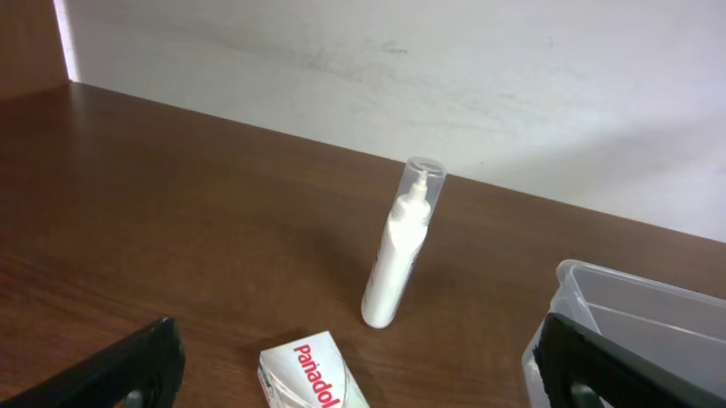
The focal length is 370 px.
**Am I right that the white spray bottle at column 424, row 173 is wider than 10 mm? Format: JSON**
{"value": true}

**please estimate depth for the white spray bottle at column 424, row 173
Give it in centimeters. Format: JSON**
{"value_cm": 25.6}

